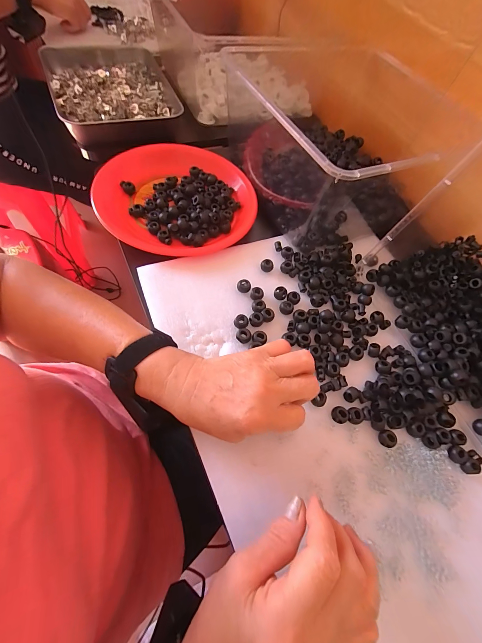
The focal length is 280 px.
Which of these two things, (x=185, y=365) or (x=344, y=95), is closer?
(x=185, y=365)

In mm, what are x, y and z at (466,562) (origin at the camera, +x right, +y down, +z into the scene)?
(205, 220, 254)

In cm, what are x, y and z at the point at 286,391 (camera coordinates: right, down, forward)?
(3.9, 6.1, 24.1)

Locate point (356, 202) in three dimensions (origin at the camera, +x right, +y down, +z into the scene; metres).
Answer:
(0.173, -0.179, 0.420)

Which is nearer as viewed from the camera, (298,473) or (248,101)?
(298,473)

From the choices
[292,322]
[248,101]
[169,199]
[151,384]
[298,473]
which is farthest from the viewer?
[248,101]

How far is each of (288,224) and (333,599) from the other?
15.92 inches

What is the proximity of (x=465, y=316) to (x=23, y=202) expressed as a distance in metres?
1.086

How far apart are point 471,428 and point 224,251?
36.5 centimetres

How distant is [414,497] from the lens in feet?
0.901

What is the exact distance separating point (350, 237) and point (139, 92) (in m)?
0.488

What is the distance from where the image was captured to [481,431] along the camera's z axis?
0.996 feet

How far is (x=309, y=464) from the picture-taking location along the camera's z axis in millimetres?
278

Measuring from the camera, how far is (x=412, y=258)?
0.399 m

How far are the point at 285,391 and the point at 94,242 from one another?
4.526 ft

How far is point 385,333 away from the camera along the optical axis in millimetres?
365

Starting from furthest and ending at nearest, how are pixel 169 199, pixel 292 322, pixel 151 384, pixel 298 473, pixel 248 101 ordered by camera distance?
pixel 248 101, pixel 169 199, pixel 292 322, pixel 298 473, pixel 151 384

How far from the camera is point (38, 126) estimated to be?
70.9cm

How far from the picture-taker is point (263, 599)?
0.551 feet

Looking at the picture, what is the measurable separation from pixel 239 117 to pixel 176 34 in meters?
0.351

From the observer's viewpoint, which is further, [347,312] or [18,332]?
[347,312]

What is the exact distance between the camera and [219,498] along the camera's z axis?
0.849ft

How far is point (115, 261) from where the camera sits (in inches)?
53.30
